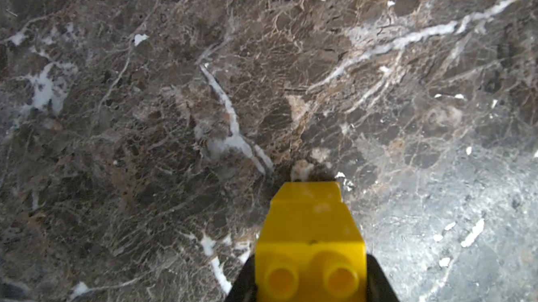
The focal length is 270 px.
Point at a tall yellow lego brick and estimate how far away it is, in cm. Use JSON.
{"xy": [310, 247], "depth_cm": 7.5}
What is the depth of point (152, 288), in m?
0.157
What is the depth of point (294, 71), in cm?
15.9
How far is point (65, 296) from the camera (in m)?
0.158
